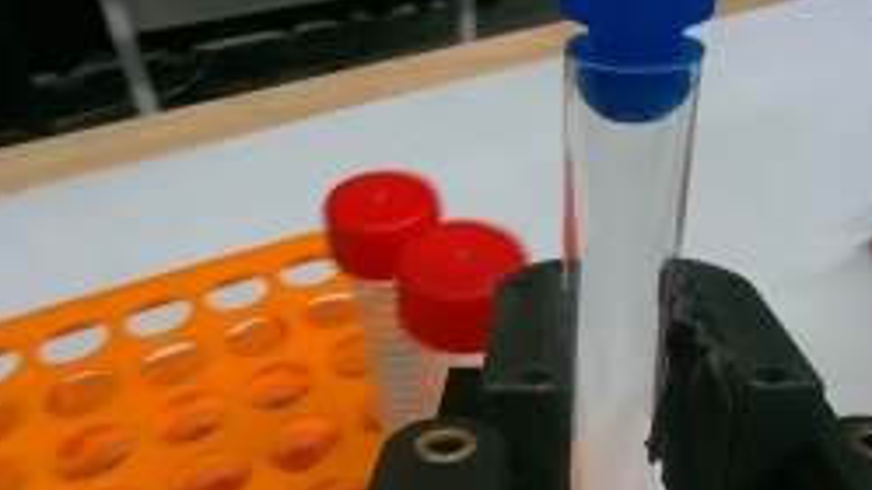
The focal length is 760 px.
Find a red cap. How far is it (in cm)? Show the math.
Location: (460, 257)
Opposite edges: (423, 342), (477, 224)
Apparent size = sqrt((477 - 423)^2 + (342 - 224)^2) = 130 px
Physical size: about 2.1 cm
Depth = focal length * physical size / apparent size = 760 * 2.1 / 130 = 12.3 cm
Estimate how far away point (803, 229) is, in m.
0.345
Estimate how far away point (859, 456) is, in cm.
6.9
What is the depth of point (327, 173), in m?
0.375
